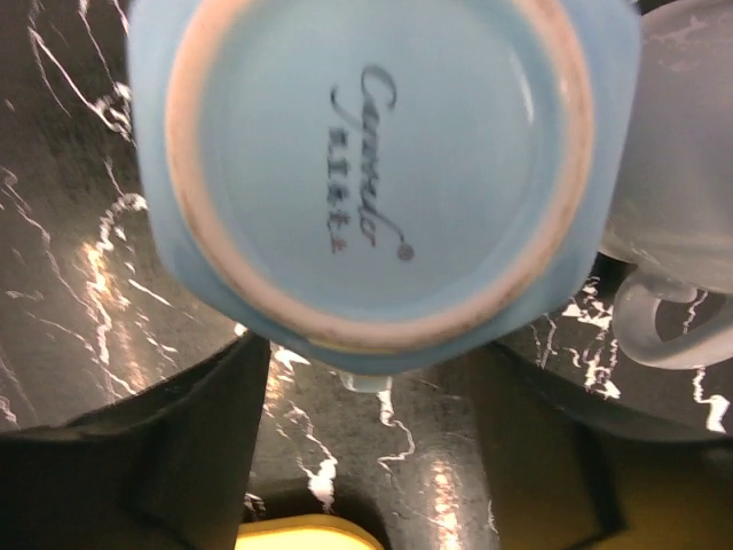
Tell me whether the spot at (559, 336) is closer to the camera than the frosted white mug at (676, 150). No.
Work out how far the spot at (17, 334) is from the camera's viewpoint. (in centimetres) It's 18.7 cm away.
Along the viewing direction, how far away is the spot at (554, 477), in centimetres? Around 7.8 cm.
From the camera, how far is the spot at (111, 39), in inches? Maybe 5.7 in.
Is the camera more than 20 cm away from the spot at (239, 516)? No.
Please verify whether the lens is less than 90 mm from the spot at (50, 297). No.
